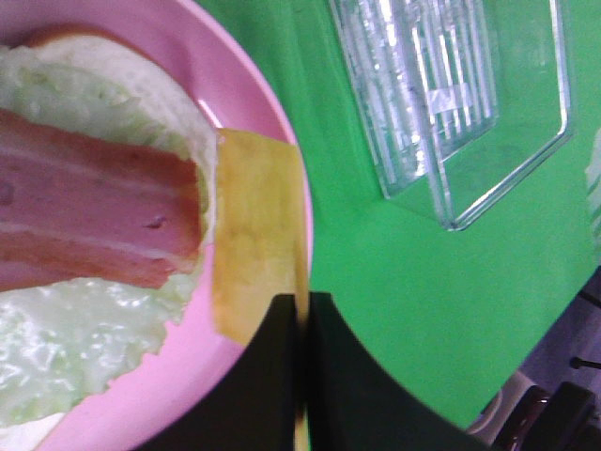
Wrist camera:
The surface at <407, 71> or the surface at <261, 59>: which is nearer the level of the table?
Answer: It's the surface at <261, 59>.
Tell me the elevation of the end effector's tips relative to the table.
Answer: The tips are 3.7 inches up.
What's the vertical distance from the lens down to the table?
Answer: It's 7.3 inches up.
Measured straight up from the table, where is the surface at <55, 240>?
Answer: It's 1.1 inches up.
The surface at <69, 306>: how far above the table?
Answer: Its height is 1.0 inches.
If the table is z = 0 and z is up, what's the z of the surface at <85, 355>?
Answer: Its height is 1.0 inches.
